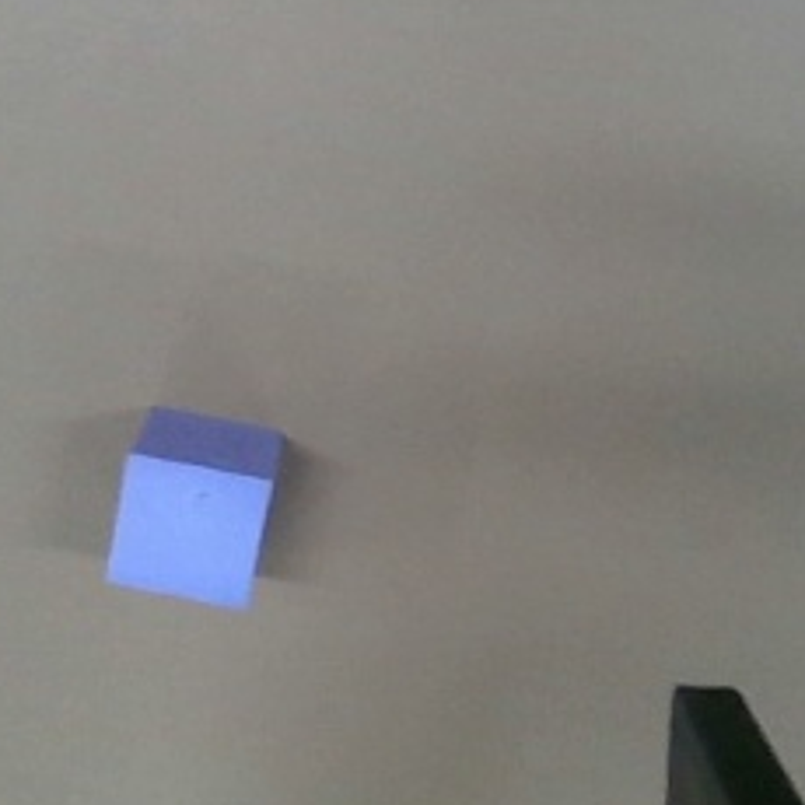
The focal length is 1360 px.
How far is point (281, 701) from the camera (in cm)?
64.2
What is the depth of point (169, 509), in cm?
56.2
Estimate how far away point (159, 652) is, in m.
0.638
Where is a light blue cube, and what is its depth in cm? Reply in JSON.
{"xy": [197, 474], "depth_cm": 55.9}
